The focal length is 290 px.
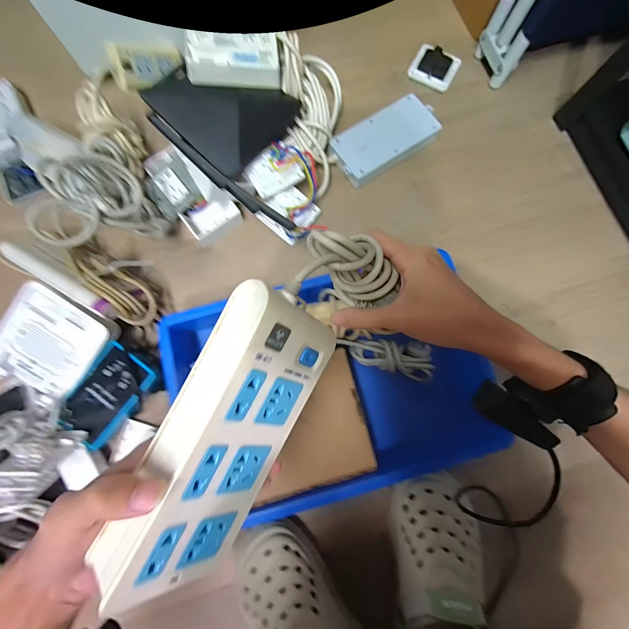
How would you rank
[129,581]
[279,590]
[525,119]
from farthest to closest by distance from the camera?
[525,119]
[279,590]
[129,581]

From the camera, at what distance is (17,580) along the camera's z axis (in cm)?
16.6

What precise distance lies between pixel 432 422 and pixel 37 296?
60.2cm

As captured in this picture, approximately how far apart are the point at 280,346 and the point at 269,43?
0.54m

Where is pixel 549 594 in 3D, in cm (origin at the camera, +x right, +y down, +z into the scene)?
(34.0, 40.7, 41.4)

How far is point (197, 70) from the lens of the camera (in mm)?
440

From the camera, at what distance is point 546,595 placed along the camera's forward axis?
0.41 m

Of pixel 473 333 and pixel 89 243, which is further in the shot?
pixel 89 243

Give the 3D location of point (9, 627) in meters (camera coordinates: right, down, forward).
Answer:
(-0.181, 0.186, 0.169)

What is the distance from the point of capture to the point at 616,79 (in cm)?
45.1

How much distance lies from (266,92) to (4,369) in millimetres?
592

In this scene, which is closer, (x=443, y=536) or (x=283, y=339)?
(x=283, y=339)

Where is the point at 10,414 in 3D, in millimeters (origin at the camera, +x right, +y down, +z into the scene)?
(-418, 138, 392)

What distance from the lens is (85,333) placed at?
413 mm

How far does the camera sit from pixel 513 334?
0.22 m

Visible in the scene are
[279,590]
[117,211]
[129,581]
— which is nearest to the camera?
[129,581]

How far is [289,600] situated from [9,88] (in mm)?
935

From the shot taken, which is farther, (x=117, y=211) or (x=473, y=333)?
(x=117, y=211)

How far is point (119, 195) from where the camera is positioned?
441 mm

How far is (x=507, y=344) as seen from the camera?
0.704 feet

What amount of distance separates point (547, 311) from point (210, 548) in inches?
22.75

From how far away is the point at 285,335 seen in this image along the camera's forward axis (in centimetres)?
18.2

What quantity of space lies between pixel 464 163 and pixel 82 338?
708 mm
